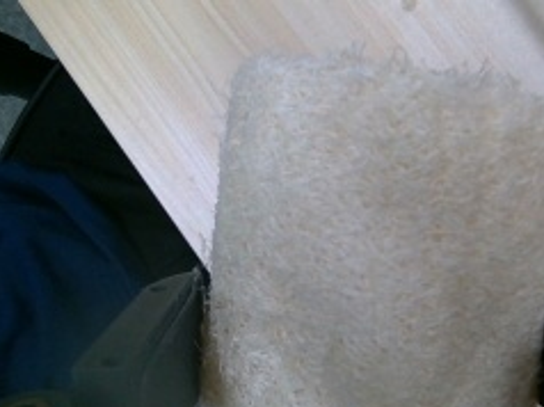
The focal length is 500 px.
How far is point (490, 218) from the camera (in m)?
0.07
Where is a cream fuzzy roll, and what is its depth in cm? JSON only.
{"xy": [392, 170], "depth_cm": 6.7}
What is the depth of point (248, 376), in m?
0.08
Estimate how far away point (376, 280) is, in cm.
7.1
